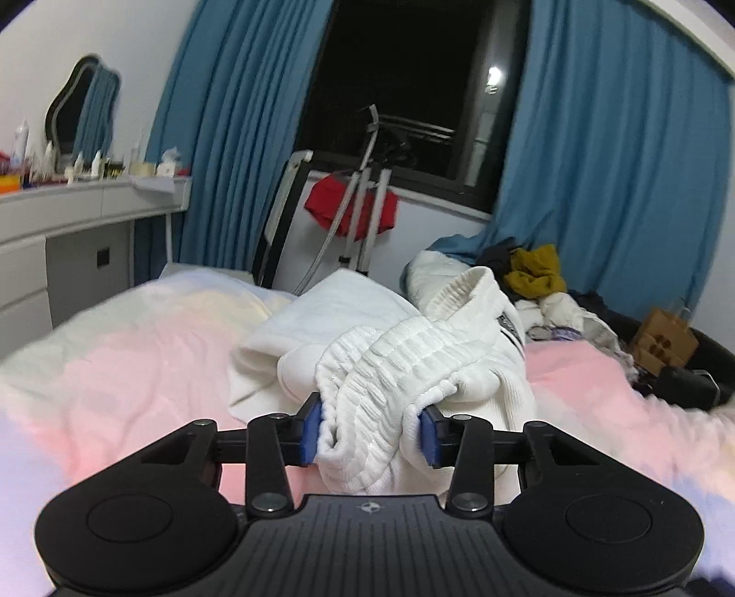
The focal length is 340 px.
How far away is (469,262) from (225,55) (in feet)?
5.004

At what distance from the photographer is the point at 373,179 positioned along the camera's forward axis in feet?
4.009

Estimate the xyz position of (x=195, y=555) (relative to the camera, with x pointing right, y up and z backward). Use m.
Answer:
(-0.030, -0.040, -0.043)

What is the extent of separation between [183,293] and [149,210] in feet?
3.883

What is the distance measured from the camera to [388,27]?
1252 millimetres

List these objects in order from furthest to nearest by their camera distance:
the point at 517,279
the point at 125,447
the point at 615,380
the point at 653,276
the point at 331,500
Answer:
the point at 653,276 > the point at 517,279 > the point at 615,380 > the point at 125,447 > the point at 331,500

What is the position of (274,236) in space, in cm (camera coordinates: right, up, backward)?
(-29.3, 26.5, -101.9)

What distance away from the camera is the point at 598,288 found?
139.6 centimetres

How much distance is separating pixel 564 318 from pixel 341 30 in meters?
1.671

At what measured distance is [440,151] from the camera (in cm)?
148.8

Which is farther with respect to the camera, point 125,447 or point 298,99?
point 298,99

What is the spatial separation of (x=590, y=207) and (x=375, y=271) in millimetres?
1080

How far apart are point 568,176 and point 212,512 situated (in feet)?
5.543

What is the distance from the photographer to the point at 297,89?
1.279m

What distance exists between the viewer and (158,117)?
134.2 cm

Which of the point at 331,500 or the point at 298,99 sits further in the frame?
the point at 298,99

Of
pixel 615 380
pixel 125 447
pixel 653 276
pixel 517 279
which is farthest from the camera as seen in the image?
pixel 653 276

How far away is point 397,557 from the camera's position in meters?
0.048

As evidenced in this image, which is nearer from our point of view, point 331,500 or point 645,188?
point 331,500

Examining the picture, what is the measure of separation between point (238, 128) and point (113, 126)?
2.220 ft

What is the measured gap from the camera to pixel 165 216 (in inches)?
58.01

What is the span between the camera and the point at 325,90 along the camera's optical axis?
141.1 centimetres

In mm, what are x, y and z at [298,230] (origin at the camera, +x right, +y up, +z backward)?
(-323, 422, -1524)
